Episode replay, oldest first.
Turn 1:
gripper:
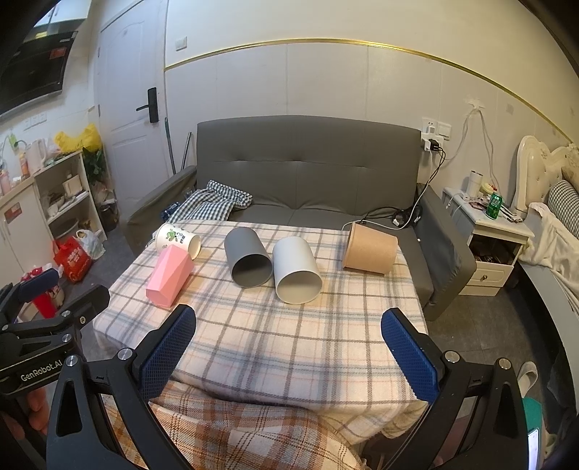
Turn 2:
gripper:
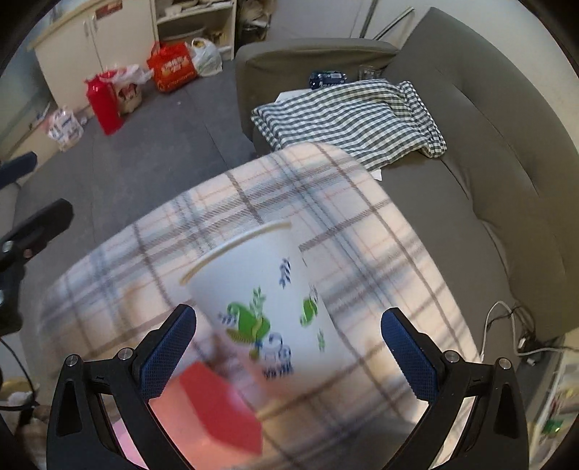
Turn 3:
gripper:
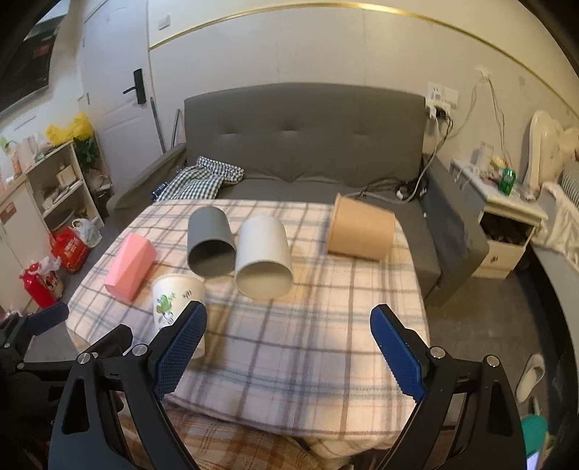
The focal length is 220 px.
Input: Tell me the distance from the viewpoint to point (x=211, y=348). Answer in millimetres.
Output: 221
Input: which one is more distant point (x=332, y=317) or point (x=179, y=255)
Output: point (x=179, y=255)
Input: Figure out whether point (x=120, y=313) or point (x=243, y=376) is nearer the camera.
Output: point (x=243, y=376)
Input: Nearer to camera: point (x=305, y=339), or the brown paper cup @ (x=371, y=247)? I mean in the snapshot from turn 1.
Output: point (x=305, y=339)
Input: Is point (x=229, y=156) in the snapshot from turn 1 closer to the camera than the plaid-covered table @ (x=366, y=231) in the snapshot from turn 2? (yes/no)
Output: No
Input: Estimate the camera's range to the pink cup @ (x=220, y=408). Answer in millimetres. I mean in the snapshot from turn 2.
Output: 113
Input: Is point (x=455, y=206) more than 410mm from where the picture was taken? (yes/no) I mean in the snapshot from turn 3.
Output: Yes
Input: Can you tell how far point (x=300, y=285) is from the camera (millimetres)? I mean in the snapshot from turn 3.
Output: 289
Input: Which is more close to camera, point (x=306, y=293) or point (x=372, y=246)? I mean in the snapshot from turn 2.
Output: point (x=306, y=293)
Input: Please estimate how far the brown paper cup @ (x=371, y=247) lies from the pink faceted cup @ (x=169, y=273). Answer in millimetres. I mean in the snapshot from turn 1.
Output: 331
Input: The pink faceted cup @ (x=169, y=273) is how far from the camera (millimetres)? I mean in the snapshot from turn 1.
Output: 316
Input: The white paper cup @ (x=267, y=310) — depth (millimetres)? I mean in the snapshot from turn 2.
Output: 89
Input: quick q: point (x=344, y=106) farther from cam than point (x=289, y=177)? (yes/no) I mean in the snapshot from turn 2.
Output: Yes
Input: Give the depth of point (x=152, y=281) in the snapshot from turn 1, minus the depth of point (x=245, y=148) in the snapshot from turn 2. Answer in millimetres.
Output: -505
